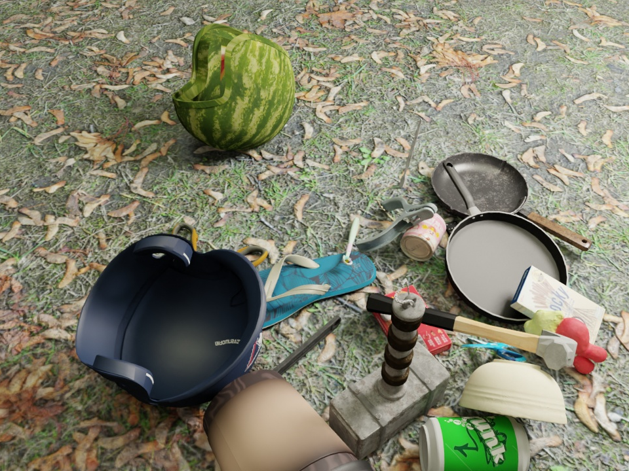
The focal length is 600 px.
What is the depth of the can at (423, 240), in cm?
113.1
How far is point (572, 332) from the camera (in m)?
0.954
